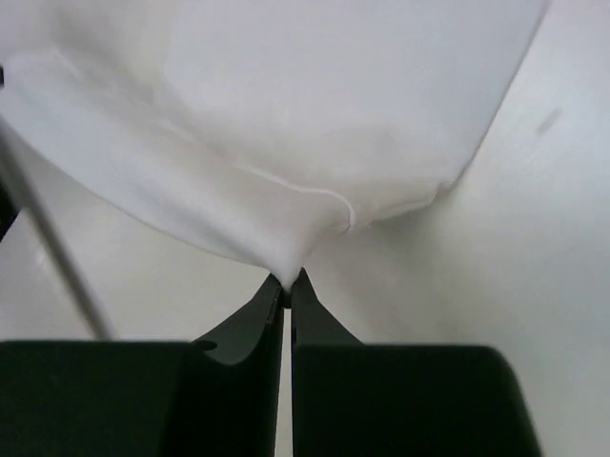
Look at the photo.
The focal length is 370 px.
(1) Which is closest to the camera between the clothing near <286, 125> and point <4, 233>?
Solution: The clothing near <286, 125>
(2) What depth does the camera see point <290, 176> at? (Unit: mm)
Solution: 327 millimeters
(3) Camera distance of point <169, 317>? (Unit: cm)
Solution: 41.6 centimeters
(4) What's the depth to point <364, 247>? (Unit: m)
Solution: 0.312 meters
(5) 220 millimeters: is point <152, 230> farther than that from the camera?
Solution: Yes
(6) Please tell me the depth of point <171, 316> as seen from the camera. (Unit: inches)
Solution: 16.4 inches
